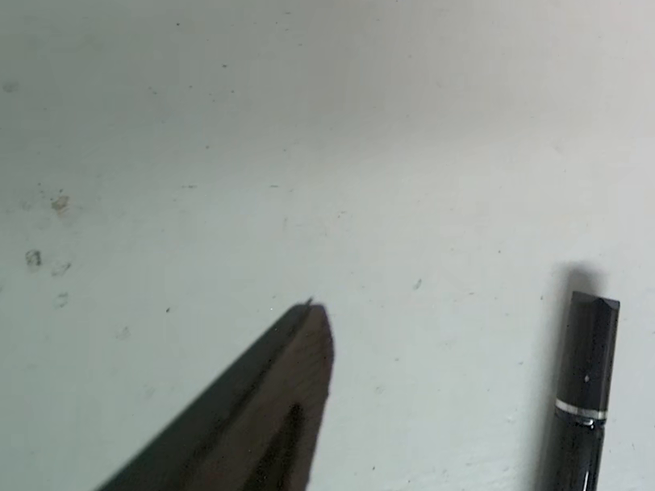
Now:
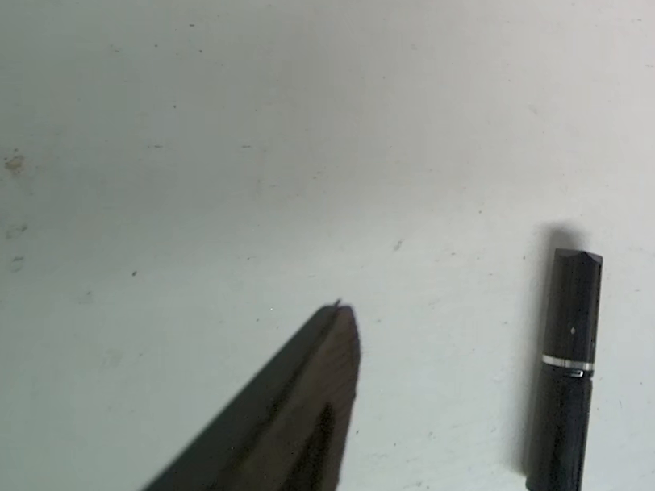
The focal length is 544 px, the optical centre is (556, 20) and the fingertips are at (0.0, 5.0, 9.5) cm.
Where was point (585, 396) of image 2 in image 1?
[596, 444]
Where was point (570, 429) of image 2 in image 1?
[581, 476]
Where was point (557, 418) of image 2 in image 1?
[569, 463]
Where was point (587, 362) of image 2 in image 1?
[600, 410]
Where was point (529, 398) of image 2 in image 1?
[542, 439]
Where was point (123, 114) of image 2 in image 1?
[159, 156]
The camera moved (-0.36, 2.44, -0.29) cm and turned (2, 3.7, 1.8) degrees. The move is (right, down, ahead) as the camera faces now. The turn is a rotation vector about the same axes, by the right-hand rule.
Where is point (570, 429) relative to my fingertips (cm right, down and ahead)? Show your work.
Same point in image 1: (581, 476)
Lens distortion: small
With the camera's turn undone = (581, 476) rotated by (-2, -3.7, -1.8) degrees = (561, 508)
Parallax in y = 508 - 429 = 79 px
Pixels from centre = 508 - 20 = 488 px
Depth = (focal length · move down - pixels from centre · move ahead) / parallax = (544 · 2.44 - 488 · (-0.29)) / 79 = (1327.36 - (-141.52)) / 79 = 1468.88 / 79 = 18.6 cm
Right of the camera ≈ 0.5 cm
Down from the camera ≈ 13.1 cm
Offset = (right, down, depth) - fingertips = (0.5, 13.1, 18.6) - (0.0, 5.0, 9.5) = (0.5, 8.1, 9.1) cm
If I closed now, would that point be between the fingertips? no
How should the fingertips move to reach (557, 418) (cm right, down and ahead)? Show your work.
Same point in image 1: (569, 463)
Lens distortion: small
With the camera's turn undone = (569, 463) rotated by (-2, -3.7, -1.8) degrees = (548, 495)
Parallax in y = 495 - 418 = 77 px
Pixels from centre = 495 - 20 = 475 px
Depth = (focal length · move down - pixels from centre · move ahead) / parallax = (544 · 2.44 - 475 · (-0.29)) / 77 = (1327.36 - (-137.75)) / 77 = 1465.11 / 77 = 19.0 cm
Right of the camera ≈ 0.0 cm
Down from the camera ≈ 13.0 cm
Offset = (right, down, depth) - fingertips = (0.0, 13.0, 19.0) - (0.0, 5.0, 9.5) = (0.0, 8.0, 9.5) cm
If I closed now, would that point be between the fingertips? no
